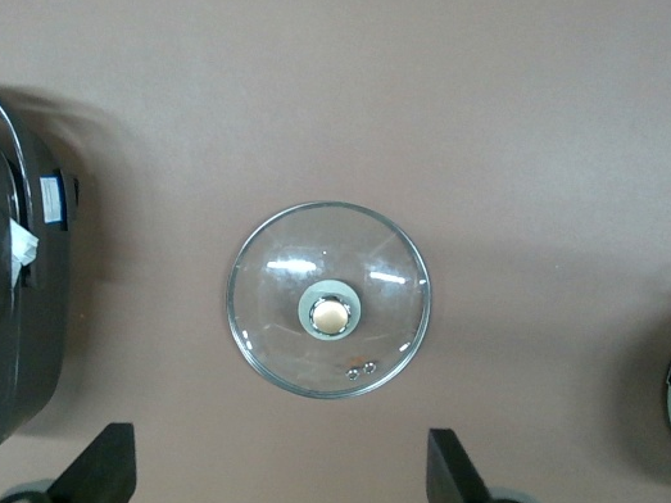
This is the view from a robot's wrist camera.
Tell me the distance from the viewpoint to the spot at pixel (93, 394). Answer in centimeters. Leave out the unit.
59.7

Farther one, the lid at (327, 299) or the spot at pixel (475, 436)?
spot at pixel (475, 436)

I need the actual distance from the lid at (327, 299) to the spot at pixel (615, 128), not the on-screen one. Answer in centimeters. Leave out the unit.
38.0

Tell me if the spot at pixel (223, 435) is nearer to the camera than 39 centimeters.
No

